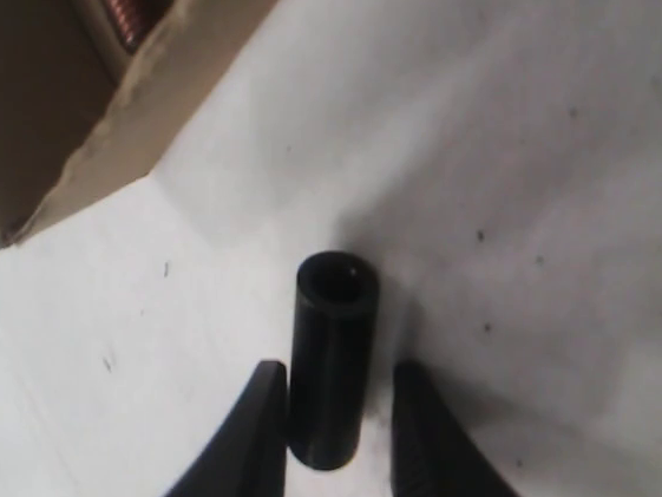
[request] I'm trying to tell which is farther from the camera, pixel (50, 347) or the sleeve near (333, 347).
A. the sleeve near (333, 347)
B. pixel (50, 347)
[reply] B. pixel (50, 347)
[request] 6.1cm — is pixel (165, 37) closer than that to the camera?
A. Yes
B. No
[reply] B. No
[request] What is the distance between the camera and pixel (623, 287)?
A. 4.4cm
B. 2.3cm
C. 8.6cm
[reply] C. 8.6cm
